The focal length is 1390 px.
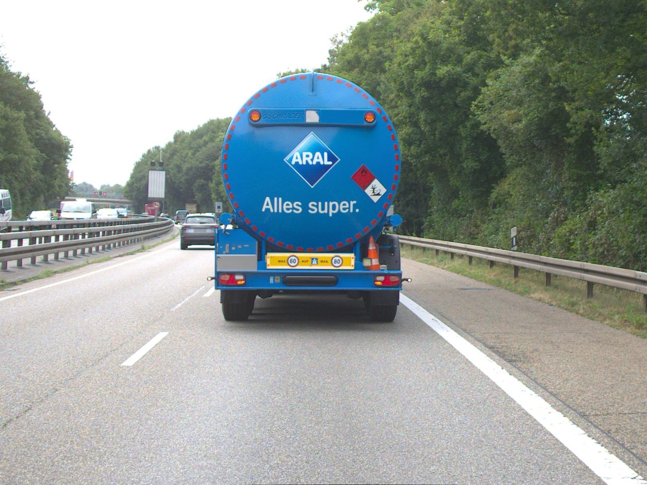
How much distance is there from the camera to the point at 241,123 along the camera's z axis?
17721 mm

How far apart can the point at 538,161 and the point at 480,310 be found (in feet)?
80.4

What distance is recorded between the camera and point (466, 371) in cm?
1362

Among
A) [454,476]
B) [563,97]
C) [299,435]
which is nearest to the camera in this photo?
[454,476]

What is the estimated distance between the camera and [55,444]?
361 inches

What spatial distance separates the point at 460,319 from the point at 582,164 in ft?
69.2

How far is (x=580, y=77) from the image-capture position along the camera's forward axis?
118 feet

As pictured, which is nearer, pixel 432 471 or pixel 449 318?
pixel 432 471

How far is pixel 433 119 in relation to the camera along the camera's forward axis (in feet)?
190

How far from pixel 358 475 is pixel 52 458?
1.95 metres

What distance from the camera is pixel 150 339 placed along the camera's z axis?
650 inches

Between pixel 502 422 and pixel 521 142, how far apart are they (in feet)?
124

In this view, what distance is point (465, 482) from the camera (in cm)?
797

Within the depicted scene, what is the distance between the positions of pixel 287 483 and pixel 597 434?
111 inches

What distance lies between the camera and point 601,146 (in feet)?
135

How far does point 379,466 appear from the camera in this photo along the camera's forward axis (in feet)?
27.7

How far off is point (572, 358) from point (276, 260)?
13.1 ft

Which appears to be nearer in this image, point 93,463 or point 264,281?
point 93,463

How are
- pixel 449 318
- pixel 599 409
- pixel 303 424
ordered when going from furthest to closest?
pixel 449 318 > pixel 599 409 > pixel 303 424

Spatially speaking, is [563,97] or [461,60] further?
[461,60]

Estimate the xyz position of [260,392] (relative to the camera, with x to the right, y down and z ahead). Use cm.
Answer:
(-54, 128, 1191)

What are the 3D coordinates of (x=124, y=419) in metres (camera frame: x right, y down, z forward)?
(-1.47, 1.30, 10.24)

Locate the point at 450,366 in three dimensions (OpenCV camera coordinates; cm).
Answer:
(129, 125, 1402)
